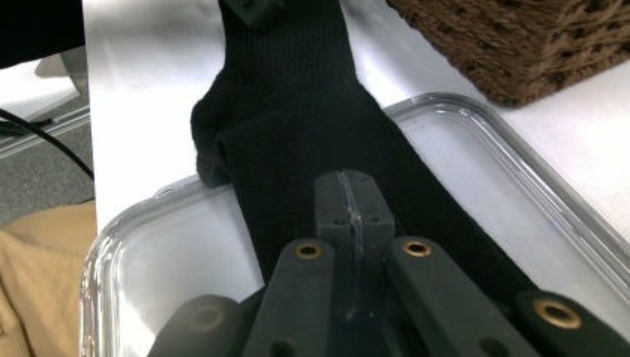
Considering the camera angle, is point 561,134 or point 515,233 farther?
point 561,134

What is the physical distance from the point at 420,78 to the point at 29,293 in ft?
0.992

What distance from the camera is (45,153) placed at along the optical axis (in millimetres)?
1092

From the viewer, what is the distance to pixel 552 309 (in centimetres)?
5.2

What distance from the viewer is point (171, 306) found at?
0.430 feet

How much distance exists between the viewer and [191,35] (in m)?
0.225

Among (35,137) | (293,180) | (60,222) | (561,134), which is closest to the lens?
(293,180)

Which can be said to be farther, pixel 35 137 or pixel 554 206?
pixel 35 137

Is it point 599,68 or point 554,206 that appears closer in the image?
point 554,206

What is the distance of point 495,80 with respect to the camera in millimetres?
160

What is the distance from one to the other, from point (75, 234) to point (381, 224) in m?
0.279

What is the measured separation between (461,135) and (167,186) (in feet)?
0.481

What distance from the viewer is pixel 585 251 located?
12.7 cm

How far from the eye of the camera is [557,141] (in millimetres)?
154

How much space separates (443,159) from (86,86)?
144.7cm

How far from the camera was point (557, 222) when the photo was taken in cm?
13.3

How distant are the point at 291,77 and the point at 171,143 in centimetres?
7.5

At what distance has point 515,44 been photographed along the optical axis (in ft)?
0.465

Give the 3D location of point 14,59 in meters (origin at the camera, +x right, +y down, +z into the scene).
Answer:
(-1.060, -0.420, 1.136)

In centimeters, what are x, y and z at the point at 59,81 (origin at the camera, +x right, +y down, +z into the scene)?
(-97.6, -36.9, 122.6)

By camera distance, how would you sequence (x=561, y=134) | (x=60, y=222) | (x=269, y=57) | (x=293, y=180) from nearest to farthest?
(x=293, y=180), (x=561, y=134), (x=269, y=57), (x=60, y=222)

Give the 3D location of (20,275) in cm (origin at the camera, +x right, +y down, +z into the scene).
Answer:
(-21.5, 7.1, 23.5)

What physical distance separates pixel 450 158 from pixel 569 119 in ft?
0.210
